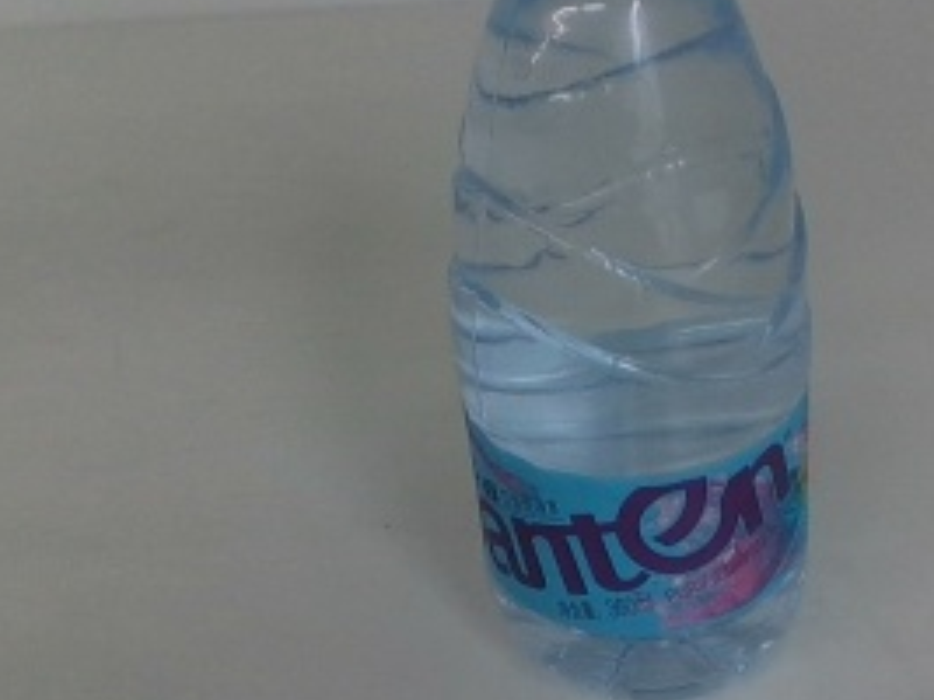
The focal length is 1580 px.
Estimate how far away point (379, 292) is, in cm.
45.7
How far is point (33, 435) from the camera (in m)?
0.411
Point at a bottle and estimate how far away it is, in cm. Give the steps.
Pixel: (627, 215)
Edge pixels: (456, 239), (802, 239)
Apparent span = 802 - 456 = 346 px
Real span ≈ 6.0 cm
Distance = focal length * real span / apparent span = 1580 * 6.0 / 346 = 27.4 cm
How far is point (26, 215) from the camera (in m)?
0.507
